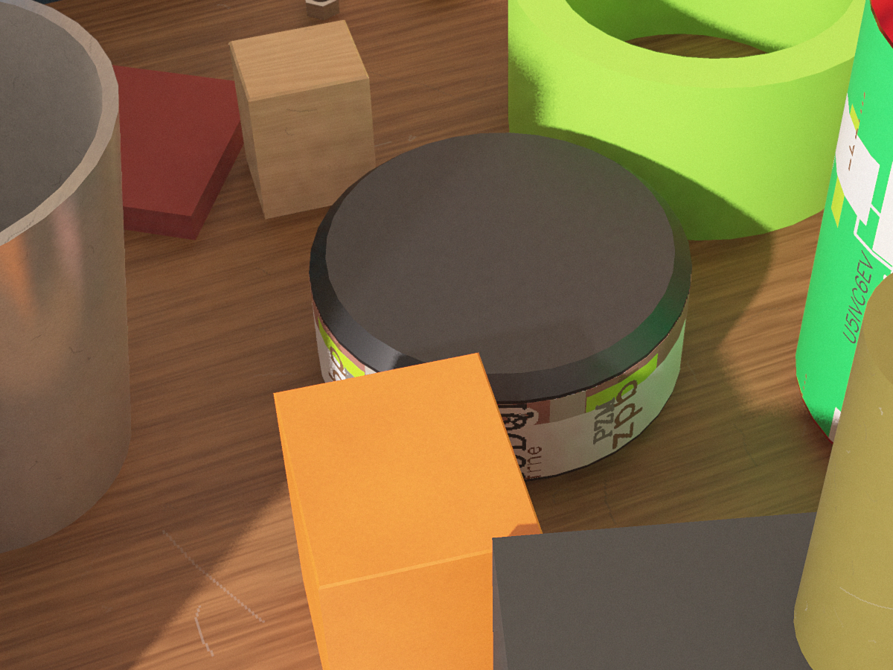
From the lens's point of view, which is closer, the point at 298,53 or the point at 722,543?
the point at 722,543

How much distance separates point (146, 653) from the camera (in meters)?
0.323

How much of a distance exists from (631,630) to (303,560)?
0.269 feet

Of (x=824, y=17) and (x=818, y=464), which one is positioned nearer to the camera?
(x=818, y=464)

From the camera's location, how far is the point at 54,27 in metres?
0.315

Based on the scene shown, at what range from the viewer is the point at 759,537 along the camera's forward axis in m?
0.259

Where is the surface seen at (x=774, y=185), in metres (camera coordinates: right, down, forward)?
(0.081, -0.037, 0.391)

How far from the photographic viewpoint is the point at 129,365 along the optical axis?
37.7 cm

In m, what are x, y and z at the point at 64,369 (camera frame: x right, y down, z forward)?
(-0.074, 0.007, 0.308)

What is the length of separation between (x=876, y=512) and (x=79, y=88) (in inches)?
7.24

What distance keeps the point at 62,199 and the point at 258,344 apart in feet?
0.354

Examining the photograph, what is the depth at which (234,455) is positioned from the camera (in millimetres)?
357

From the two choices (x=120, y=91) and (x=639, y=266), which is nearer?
(x=639, y=266)

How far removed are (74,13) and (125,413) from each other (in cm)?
17.5

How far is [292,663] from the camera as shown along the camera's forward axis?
32.0 cm

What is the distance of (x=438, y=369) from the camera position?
293mm

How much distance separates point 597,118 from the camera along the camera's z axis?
1.263 ft

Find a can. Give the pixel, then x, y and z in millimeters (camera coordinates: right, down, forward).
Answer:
[512,286], at (14, -10, 342)
